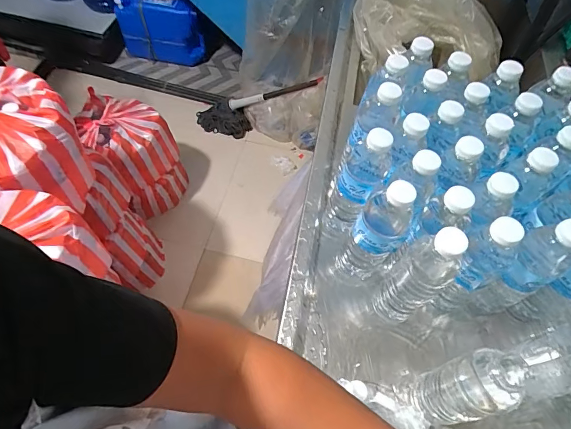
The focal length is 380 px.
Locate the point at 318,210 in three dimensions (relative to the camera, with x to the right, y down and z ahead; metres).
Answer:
(0.056, -0.007, 0.634)

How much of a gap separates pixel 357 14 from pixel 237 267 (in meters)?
1.023

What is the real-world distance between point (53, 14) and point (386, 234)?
258.7 centimetres

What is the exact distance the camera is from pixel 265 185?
6.093ft

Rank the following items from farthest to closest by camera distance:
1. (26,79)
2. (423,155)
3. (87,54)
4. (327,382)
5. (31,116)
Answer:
(87,54)
(26,79)
(31,116)
(423,155)
(327,382)

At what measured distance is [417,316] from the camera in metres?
0.552

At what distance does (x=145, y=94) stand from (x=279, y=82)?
77.5 centimetres

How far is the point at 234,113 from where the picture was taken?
1.887 meters

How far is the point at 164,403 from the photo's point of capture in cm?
29.8

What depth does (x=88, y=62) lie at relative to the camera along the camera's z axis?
2028 millimetres

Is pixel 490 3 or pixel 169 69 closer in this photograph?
pixel 490 3

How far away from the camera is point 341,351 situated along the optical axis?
21.22 inches

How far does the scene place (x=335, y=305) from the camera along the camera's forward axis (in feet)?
1.838

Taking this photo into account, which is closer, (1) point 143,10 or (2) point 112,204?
(2) point 112,204

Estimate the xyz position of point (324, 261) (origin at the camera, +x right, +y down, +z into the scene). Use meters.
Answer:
(0.062, 0.075, 0.602)

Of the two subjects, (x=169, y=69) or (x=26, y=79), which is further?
(x=169, y=69)

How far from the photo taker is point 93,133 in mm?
1286

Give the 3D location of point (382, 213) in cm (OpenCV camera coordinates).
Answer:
(11.2, -0.1, 43.6)

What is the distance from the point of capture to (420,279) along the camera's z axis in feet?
1.687

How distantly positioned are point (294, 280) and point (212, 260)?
1.062 metres

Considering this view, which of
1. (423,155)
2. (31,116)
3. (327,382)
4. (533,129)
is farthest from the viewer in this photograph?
(31,116)

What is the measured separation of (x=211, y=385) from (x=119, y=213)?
92.9 centimetres

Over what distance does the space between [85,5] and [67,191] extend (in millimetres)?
1887
